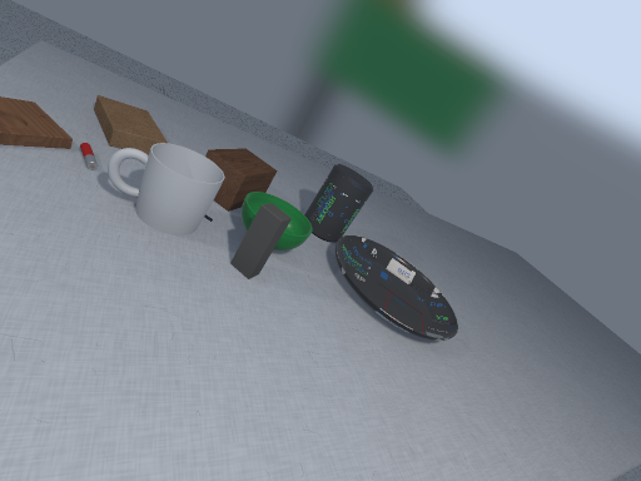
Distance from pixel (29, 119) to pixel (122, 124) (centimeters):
9.9 centimetres
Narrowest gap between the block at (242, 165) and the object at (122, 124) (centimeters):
6.6 centimetres
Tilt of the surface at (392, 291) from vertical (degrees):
90°
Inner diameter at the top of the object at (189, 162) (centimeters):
7.2 centimetres
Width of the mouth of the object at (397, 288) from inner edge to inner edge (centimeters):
21.4 centimetres
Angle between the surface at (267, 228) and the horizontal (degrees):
90°
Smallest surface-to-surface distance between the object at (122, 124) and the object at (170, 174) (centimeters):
11.0 centimetres
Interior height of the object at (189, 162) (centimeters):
6.8 centimetres
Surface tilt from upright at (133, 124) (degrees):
90°
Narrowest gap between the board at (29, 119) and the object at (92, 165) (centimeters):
0.9 centimetres
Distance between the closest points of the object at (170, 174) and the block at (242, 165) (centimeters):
5.5 centimetres
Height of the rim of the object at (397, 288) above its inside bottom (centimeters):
2.2 centimetres
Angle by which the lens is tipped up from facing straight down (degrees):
66°
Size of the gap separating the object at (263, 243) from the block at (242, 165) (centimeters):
10.1 centimetres
